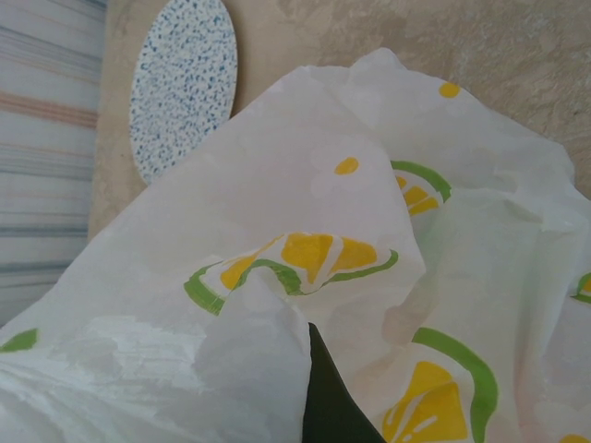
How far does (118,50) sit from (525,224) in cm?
66.0

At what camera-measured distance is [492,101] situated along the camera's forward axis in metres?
0.226

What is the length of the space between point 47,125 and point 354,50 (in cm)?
62.9

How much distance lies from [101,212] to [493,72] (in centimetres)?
63.7

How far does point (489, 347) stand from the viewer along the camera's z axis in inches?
7.26

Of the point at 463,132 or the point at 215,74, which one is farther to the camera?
the point at 215,74

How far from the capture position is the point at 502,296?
192 mm

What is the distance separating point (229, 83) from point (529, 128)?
0.951ft

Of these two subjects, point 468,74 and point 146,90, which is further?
point 146,90

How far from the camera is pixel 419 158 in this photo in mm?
229

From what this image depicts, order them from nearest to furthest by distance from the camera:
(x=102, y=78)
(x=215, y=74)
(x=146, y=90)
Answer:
(x=215, y=74) → (x=146, y=90) → (x=102, y=78)

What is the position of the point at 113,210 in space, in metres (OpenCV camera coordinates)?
(-0.305, -0.014, 0.613)

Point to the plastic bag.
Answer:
(305, 185)

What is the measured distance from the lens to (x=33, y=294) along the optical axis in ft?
2.286

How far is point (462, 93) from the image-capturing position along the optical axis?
0.224m

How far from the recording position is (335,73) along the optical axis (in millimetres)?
265

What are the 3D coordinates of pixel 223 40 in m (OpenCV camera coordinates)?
(-0.077, -0.200, 0.403)

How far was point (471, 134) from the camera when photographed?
0.710 ft
